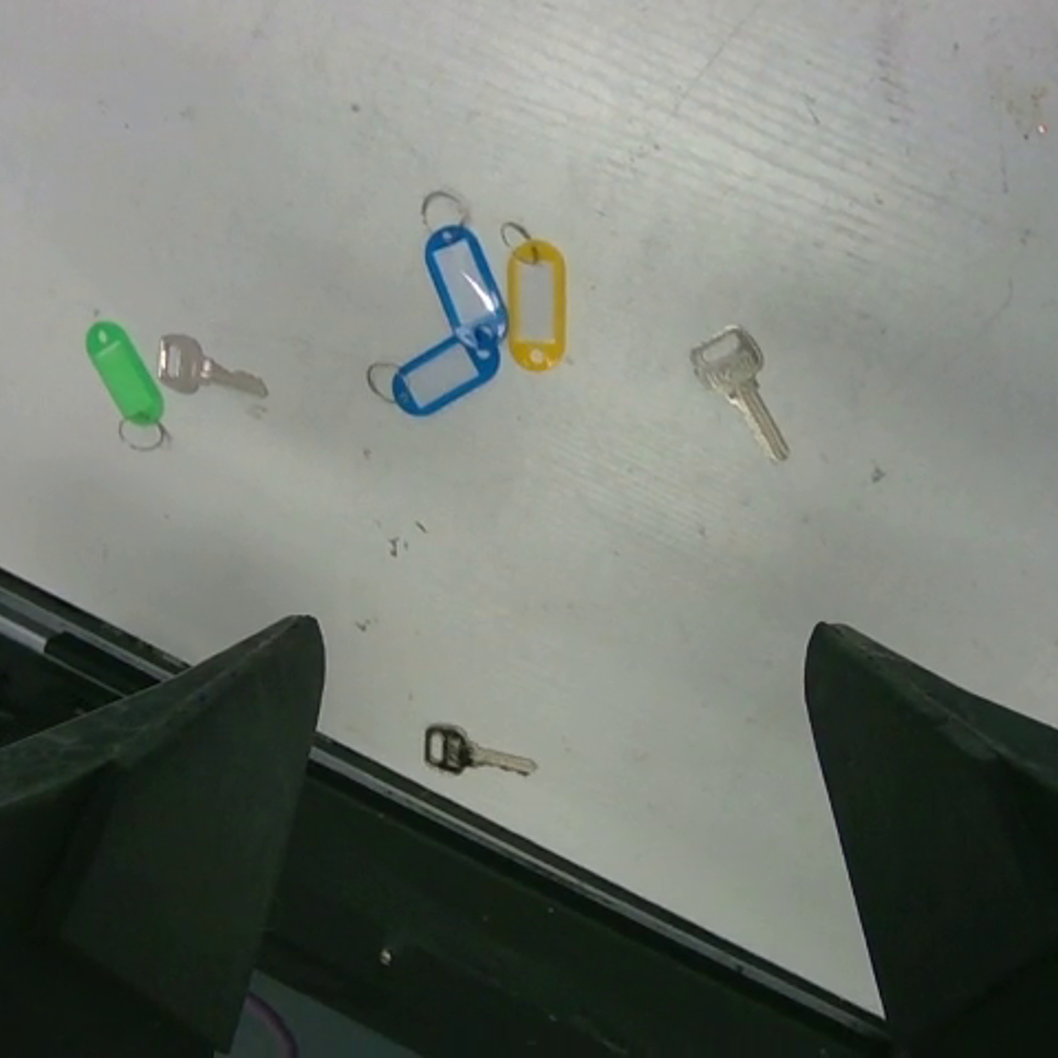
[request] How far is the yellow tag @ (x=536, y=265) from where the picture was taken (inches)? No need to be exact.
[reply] 13 inches.
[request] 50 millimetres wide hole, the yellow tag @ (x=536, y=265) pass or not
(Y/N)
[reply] Y.
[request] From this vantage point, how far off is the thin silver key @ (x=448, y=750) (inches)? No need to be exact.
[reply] 16 inches.
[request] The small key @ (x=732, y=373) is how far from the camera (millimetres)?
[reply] 322 millimetres.
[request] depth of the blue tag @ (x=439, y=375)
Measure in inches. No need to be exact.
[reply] 14 inches.
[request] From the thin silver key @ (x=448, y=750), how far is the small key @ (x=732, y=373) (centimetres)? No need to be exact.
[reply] 21 centimetres.
